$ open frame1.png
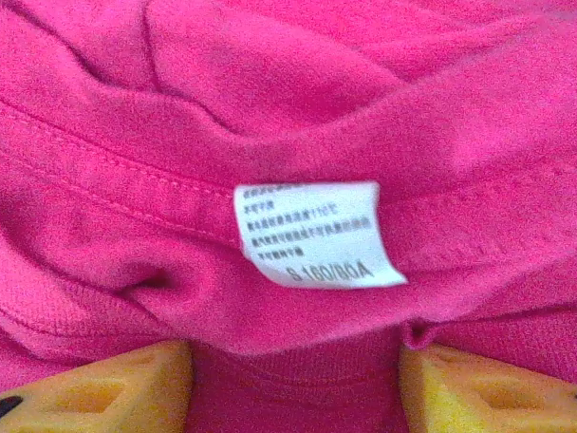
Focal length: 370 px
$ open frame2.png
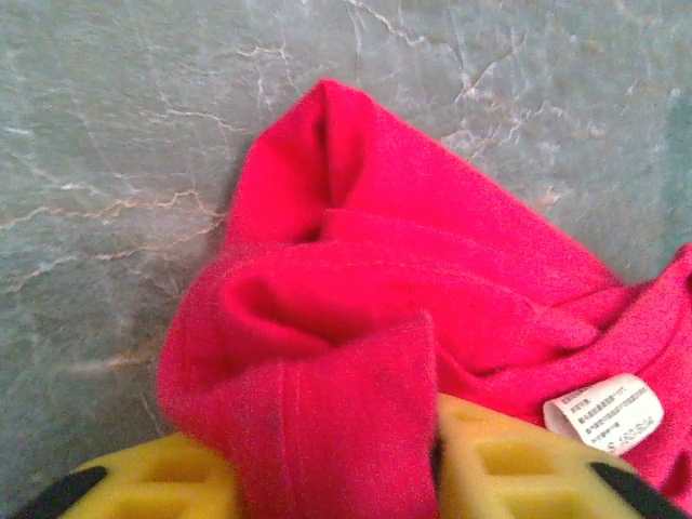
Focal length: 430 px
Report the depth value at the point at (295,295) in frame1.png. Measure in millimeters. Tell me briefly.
Close to 77 mm.

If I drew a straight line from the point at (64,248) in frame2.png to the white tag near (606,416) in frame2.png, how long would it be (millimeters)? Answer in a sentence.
They're about 136 mm apart.

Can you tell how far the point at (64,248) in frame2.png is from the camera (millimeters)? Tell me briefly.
Roughly 87 mm from the viewpoint.

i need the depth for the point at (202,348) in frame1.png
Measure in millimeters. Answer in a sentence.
I'd estimate 93 mm.

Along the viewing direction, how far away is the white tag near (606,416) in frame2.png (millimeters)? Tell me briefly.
110 mm or so.

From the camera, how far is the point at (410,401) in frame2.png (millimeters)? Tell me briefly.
About 66 mm.

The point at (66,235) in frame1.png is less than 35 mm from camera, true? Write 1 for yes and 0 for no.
0

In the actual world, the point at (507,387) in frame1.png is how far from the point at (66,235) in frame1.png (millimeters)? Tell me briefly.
Somewhere around 94 mm.

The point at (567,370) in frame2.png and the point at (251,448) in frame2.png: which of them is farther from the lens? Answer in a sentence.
The point at (567,370) in frame2.png is farther.

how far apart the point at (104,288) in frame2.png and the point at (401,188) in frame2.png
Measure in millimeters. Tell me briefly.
Best guess: 78 mm.

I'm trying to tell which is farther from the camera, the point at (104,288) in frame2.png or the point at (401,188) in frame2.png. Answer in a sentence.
The point at (401,188) in frame2.png, it's more distant.

